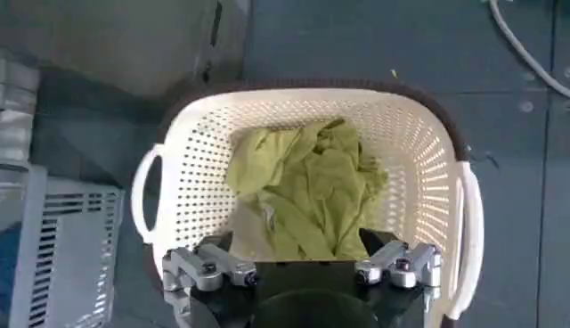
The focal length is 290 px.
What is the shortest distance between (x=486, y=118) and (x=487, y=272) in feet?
0.556

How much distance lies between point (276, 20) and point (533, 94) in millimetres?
333

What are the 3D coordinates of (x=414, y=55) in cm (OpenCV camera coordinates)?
(16.0, -13.2, 35.4)

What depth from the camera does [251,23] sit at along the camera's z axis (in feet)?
1.491

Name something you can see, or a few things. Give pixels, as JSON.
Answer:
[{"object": "white basket", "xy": [427, 151]}]

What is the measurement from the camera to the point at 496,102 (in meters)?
0.320

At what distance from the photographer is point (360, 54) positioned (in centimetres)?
38.1

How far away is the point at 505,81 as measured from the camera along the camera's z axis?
31.7cm

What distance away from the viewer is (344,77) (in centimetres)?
38.8

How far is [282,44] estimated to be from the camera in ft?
1.408

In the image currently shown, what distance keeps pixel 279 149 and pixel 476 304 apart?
280 mm

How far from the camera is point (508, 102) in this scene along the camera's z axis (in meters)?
0.316

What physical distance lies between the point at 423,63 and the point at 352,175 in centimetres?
16.0

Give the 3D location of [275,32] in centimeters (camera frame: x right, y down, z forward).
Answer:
(-1.1, -19.5, 43.5)

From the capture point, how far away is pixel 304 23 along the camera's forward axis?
416 millimetres
